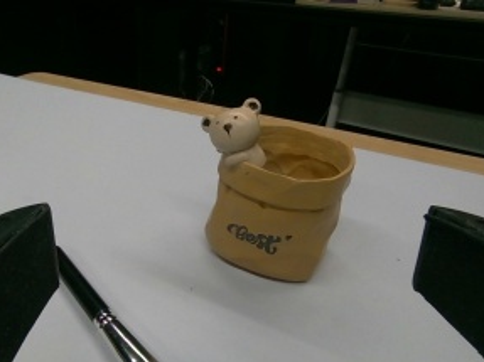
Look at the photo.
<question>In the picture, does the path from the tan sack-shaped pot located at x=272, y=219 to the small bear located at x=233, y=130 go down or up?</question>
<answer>up</answer>
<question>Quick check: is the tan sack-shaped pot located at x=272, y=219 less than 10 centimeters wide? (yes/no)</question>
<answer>yes</answer>
